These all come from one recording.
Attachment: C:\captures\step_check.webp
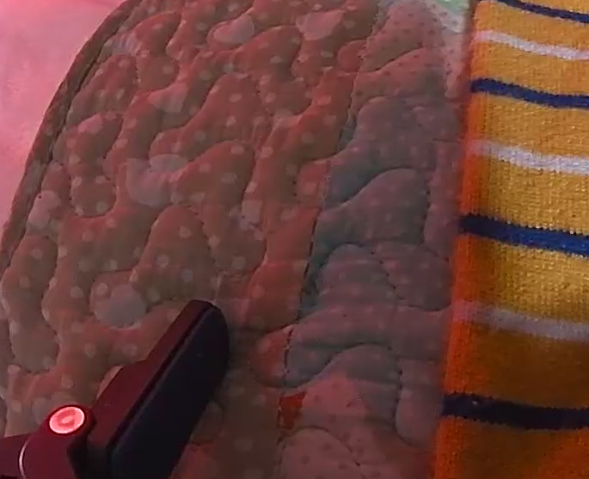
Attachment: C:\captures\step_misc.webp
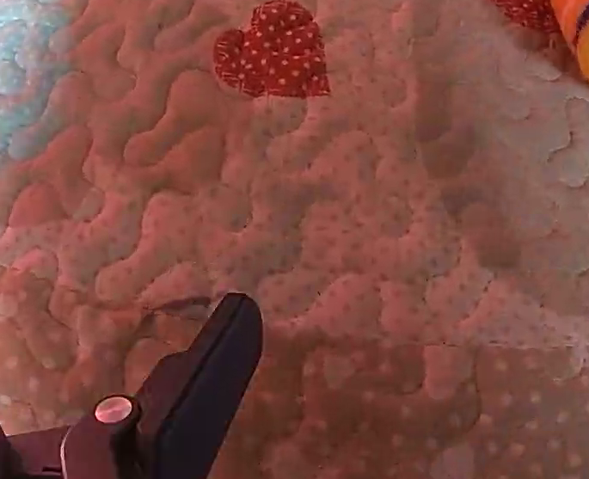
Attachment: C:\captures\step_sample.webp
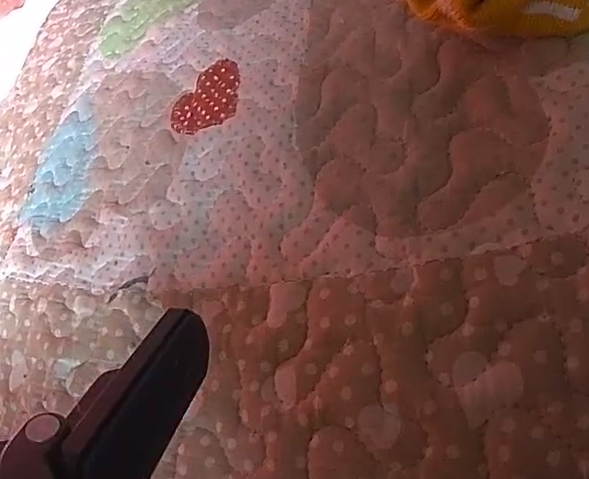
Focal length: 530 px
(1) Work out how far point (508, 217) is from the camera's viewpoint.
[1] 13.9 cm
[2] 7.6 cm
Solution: 1
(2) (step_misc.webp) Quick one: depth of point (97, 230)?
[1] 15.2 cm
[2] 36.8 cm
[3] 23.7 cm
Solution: 1
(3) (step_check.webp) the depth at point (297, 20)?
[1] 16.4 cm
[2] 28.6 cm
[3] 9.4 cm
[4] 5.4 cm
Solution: 1
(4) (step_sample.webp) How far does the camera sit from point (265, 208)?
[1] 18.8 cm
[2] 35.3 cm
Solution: 1
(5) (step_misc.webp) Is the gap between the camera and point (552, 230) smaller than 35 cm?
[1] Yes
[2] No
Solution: 1
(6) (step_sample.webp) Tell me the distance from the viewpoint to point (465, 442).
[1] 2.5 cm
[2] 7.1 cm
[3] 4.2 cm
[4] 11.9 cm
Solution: 4
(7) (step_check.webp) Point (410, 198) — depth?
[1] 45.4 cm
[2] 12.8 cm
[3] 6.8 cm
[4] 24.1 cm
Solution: 2
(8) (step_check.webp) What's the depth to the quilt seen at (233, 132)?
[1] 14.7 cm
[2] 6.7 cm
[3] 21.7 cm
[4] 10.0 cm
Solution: 1
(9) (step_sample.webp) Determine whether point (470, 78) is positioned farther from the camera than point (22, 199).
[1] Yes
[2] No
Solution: 2
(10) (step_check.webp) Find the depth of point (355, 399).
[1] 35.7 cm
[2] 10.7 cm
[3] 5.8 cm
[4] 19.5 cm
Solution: 2
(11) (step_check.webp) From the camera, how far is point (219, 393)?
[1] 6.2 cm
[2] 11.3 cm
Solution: 2
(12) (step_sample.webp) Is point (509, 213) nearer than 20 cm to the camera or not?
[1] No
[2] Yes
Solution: 2
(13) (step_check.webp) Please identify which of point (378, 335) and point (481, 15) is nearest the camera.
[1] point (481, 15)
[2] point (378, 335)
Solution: 2
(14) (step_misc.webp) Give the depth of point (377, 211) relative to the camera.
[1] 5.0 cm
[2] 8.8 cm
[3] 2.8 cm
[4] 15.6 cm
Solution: 4
